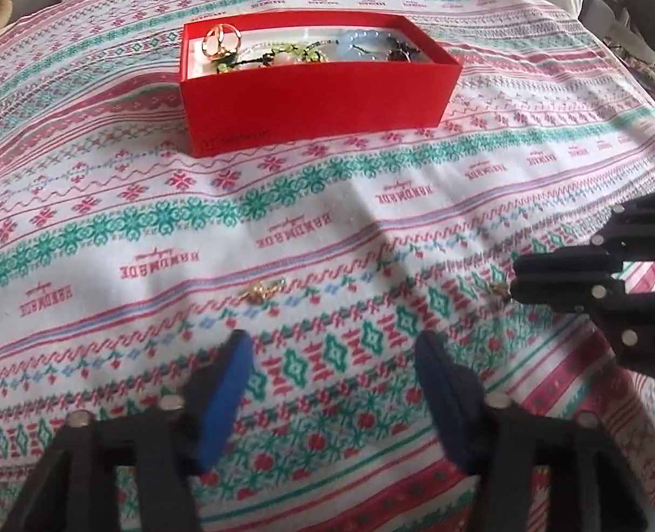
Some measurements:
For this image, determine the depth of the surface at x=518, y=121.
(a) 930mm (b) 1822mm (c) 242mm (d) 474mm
(c) 242mm
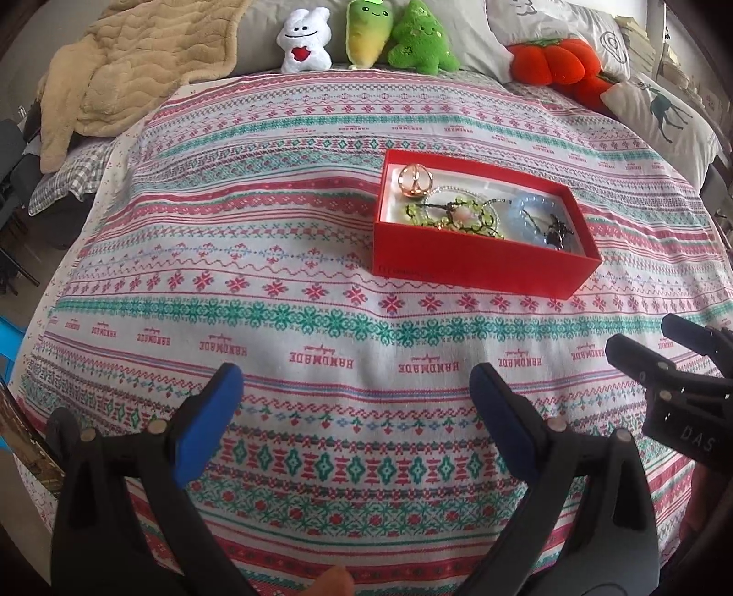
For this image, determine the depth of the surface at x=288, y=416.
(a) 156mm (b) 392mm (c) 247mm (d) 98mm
(a) 156mm
